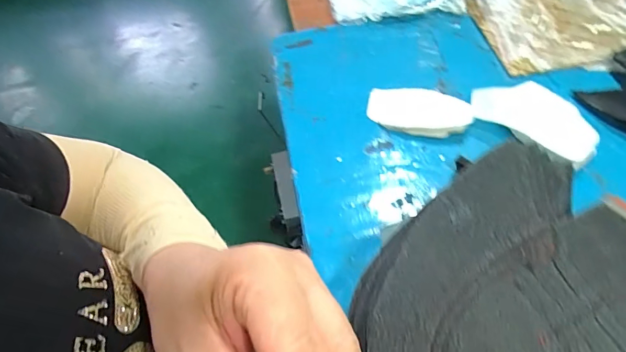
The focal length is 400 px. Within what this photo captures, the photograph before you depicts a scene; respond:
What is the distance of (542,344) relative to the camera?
0.194m

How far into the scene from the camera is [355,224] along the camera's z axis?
364mm

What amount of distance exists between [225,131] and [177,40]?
25.75 inches

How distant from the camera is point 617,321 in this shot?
19.6 centimetres

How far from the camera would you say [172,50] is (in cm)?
199.1

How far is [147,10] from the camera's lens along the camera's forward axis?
250.6cm

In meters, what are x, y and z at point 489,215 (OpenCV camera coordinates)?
(0.101, 0.023, 0.232)

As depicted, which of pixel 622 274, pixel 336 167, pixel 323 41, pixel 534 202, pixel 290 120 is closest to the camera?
pixel 622 274

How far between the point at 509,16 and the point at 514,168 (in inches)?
12.52

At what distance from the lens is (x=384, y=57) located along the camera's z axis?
1.587 ft

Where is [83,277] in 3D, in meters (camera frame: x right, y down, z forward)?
(-0.119, 0.052, 0.209)

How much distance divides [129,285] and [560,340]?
224 millimetres

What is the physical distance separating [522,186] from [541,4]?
1.195 ft

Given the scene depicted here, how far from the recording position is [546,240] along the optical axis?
220mm

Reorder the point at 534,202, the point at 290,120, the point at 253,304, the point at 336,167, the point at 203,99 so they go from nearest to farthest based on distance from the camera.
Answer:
the point at 253,304, the point at 534,202, the point at 336,167, the point at 290,120, the point at 203,99

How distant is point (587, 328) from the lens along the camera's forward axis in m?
0.195

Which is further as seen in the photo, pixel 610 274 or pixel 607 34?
pixel 607 34

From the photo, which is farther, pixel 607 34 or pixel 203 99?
pixel 203 99

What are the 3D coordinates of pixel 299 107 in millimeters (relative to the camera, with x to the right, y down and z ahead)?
(-15, -77, 454)

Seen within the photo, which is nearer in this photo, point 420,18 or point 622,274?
point 622,274

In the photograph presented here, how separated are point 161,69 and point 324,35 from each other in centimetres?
153.7

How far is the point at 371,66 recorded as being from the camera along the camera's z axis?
1.570 ft

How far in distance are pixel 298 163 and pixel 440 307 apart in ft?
0.745
